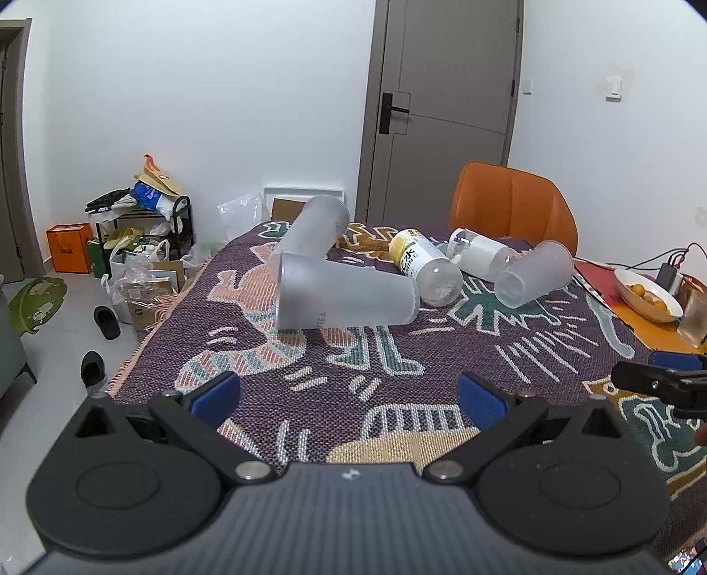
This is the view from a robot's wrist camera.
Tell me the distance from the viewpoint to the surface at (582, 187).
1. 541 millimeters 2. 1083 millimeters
2.
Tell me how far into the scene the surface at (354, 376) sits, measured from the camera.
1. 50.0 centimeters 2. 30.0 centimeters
2.
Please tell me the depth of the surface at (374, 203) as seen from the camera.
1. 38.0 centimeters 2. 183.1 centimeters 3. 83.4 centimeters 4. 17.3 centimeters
2.
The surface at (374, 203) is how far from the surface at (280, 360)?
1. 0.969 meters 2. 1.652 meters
2.
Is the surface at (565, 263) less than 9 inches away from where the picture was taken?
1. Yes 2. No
2.
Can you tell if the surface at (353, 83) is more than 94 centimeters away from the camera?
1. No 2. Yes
2.
